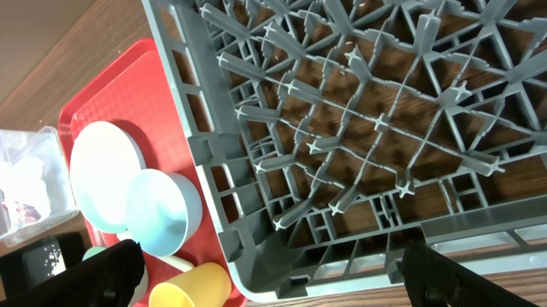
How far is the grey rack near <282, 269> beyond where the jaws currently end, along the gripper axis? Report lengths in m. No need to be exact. ~0.13 meters.
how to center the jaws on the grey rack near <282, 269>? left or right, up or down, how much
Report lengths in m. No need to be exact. Right: 0.01 meters / down: 0.15 meters.
